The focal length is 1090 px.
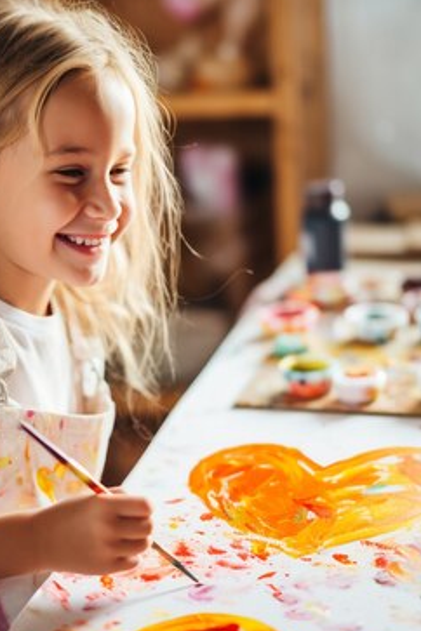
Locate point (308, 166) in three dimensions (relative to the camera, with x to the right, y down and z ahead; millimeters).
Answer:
(259, -395, 2919)

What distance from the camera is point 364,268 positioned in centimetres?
224

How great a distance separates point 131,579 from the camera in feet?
3.29

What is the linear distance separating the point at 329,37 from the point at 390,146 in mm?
316

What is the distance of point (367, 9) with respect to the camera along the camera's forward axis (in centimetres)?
275

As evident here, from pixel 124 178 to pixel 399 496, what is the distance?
480 mm

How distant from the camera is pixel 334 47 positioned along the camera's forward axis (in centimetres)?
281

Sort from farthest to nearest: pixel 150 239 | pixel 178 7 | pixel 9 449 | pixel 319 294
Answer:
pixel 178 7
pixel 319 294
pixel 150 239
pixel 9 449

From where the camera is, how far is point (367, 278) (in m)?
2.13

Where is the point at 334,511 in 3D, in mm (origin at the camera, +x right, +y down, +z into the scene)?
(130, 205, 1138)

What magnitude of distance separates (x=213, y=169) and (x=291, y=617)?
2.17 metres

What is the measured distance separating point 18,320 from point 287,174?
1.66 meters

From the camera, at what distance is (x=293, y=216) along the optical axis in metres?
2.90

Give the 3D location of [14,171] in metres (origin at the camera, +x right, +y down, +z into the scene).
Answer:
(-0.22, -0.16, 1.20)

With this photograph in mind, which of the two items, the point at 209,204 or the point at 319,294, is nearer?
the point at 319,294

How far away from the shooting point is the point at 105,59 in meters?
1.23

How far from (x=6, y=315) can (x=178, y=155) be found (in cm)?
185

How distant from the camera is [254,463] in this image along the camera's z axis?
1.26 m

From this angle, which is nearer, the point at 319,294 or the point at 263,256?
the point at 319,294

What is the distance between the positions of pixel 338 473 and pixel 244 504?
136 millimetres

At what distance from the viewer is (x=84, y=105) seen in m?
1.19

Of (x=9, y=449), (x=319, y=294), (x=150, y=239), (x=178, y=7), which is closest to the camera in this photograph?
(x=9, y=449)

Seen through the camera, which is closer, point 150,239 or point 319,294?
point 150,239
